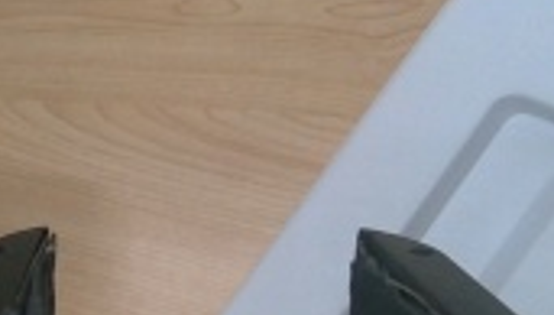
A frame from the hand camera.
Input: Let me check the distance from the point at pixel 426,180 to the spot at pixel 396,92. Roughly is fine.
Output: The distance separating the point at pixel 426,180 and the spot at pixel 396,92 is roughly 3 cm.
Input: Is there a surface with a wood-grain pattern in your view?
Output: Yes, there is.
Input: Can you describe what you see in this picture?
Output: I see a light wood-grain surface with part of a pale white or grey object with a grooved outline lying across the right side, and the dark tips of my gripper at the bottom.
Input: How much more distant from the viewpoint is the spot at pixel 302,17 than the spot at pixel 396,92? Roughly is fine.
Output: Relative to the spot at pixel 396,92, the spot at pixel 302,17 is further back by 6 cm.
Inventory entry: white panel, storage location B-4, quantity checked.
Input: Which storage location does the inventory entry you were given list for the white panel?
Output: The entry lists storage location B-4.
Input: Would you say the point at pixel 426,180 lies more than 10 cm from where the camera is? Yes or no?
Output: Yes
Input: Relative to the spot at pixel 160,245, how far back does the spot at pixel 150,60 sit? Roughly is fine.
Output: The spot at pixel 150,60 sits deeper in the scene than the spot at pixel 160,245, by 4 cm.
